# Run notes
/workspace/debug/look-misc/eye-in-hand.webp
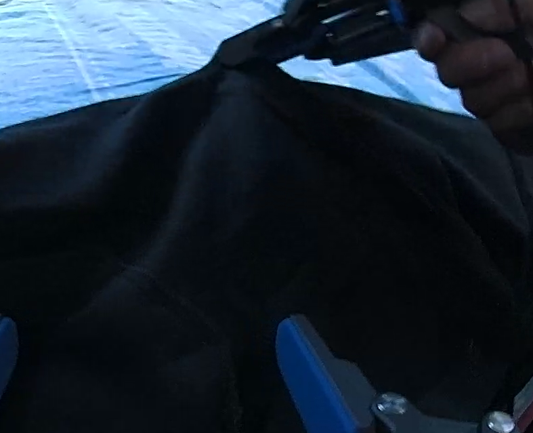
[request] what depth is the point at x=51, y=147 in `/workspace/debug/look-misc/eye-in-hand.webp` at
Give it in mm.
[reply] 132 mm
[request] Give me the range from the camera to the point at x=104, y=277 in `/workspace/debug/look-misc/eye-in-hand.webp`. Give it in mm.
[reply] 117 mm
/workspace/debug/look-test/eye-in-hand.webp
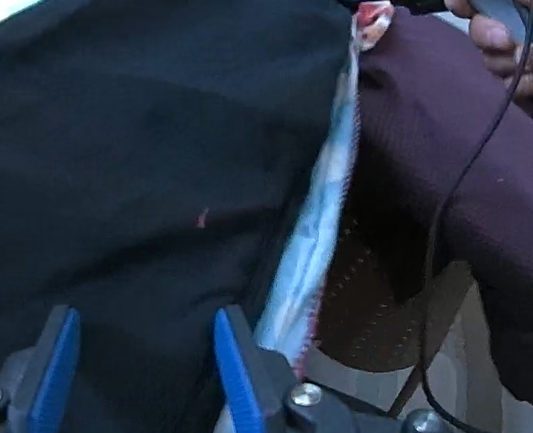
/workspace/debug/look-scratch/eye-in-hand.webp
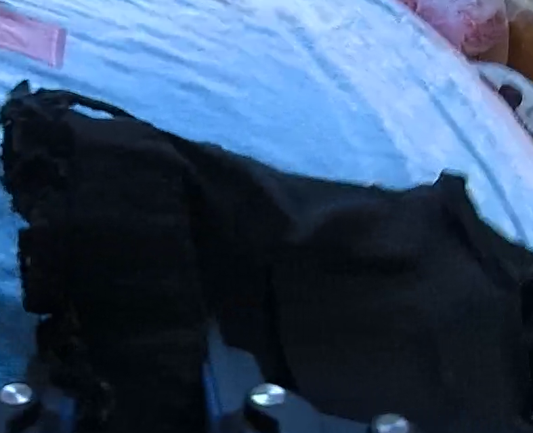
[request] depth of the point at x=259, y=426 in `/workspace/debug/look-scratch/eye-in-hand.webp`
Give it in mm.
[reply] 80 mm
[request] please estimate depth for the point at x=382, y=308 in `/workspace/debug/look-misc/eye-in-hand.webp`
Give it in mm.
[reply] 160 mm
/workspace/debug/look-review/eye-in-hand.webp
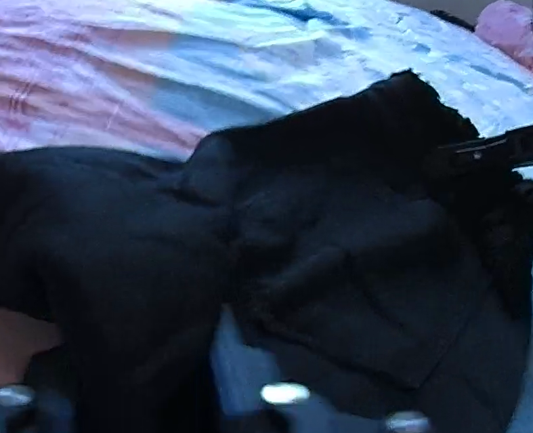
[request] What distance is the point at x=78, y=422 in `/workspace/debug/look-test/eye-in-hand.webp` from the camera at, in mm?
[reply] 93 mm
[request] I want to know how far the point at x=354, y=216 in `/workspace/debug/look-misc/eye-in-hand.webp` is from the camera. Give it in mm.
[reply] 176 mm
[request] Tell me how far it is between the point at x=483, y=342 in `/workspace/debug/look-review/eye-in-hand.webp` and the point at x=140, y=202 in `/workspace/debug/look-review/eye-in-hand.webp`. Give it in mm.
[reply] 154 mm
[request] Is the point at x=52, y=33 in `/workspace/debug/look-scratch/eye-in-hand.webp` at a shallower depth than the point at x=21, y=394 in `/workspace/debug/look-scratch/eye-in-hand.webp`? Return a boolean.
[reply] false
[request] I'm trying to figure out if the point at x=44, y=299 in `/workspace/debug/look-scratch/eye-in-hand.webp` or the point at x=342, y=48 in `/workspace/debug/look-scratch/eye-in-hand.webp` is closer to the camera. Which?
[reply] the point at x=44, y=299 in `/workspace/debug/look-scratch/eye-in-hand.webp`
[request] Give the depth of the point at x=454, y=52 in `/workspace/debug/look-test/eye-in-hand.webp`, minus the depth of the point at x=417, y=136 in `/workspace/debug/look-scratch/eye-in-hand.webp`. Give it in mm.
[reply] 69 mm
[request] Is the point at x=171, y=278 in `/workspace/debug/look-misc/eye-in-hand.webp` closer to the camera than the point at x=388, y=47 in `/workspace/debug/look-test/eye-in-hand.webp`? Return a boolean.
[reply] true
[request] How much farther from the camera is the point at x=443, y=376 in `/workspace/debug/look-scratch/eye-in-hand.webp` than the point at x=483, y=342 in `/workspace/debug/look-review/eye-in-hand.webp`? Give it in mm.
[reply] 33 mm
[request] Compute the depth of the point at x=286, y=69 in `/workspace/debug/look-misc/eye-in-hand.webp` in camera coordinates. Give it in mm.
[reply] 307 mm
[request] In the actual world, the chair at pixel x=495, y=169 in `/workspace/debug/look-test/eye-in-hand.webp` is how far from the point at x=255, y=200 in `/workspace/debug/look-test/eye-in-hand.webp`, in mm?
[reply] 223 mm
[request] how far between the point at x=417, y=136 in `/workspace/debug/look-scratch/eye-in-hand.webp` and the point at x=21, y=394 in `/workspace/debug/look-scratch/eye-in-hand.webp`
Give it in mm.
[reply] 407 mm
